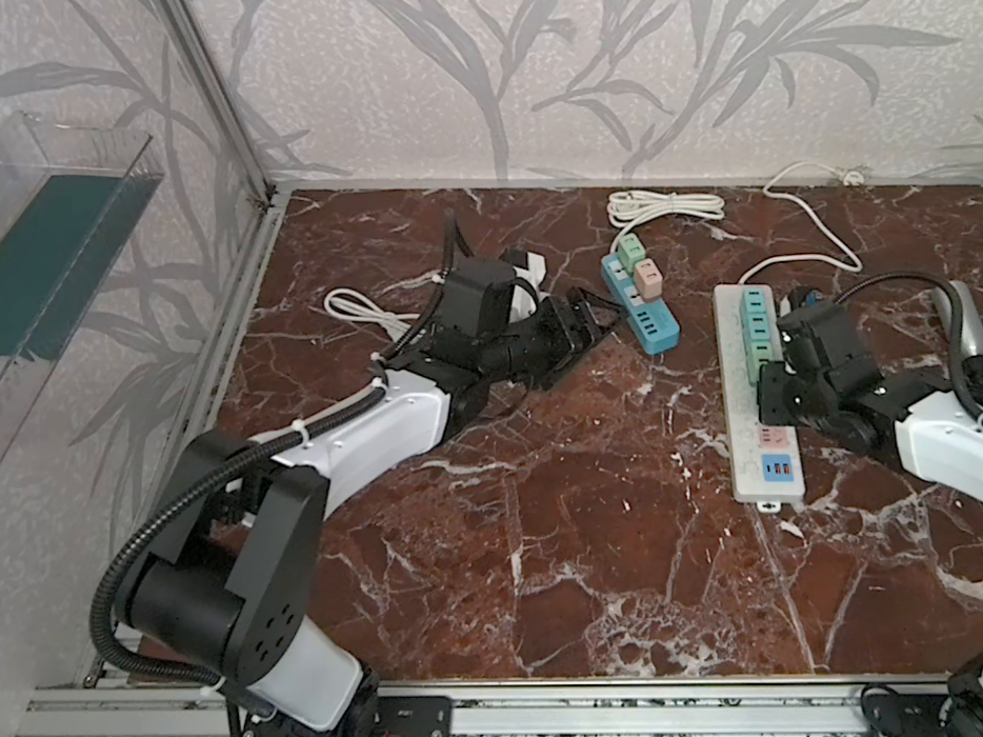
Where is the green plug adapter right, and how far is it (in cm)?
(632, 252), 106.4 cm
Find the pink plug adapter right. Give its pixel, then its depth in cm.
(648, 278), 103.6 cm
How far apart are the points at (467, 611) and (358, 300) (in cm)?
44.2
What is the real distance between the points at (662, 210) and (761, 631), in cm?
60.0
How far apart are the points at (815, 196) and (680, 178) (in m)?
0.22
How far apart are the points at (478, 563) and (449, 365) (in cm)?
29.8
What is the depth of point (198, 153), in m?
1.12
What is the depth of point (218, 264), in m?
1.18
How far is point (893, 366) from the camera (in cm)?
103.9
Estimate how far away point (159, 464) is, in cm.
100.5
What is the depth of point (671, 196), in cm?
119.6
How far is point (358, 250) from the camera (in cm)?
117.1
